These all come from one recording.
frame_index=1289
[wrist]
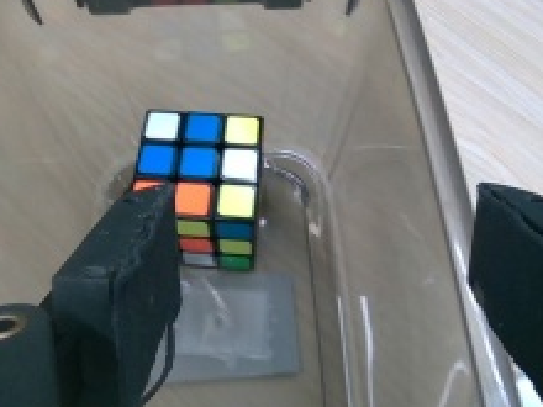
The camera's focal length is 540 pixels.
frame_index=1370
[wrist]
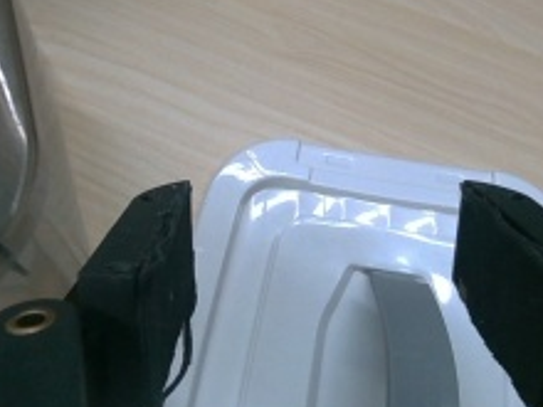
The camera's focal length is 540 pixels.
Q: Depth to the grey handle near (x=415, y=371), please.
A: 175 millimeters
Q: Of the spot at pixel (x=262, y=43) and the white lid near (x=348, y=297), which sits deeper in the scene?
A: the spot at pixel (x=262, y=43)
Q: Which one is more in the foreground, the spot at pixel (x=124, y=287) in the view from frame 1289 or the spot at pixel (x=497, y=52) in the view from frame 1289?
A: the spot at pixel (x=124, y=287) in the view from frame 1289
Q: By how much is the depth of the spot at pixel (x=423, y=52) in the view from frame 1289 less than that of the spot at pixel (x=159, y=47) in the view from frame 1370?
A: 109 millimeters
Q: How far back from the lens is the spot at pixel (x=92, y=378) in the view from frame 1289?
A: 71 millimeters
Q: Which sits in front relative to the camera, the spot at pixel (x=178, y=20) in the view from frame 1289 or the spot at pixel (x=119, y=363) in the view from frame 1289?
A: the spot at pixel (x=119, y=363) in the view from frame 1289
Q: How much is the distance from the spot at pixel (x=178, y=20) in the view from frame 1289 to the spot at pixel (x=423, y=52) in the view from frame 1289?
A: 110 millimeters
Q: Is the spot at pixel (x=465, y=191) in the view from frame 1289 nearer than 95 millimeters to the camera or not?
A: no
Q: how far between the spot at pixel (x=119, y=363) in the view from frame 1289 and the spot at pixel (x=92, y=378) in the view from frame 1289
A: 4 millimeters
